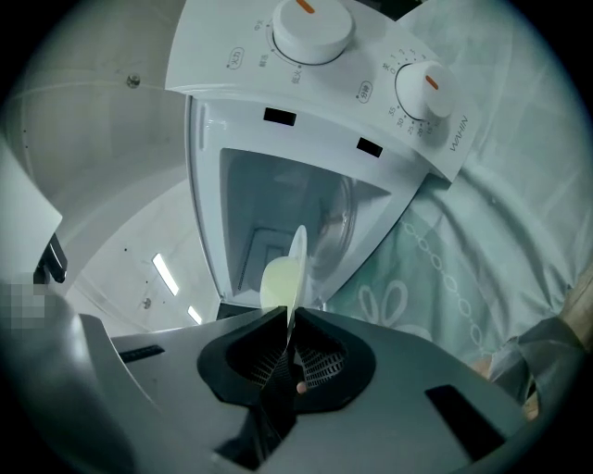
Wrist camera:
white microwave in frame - Y
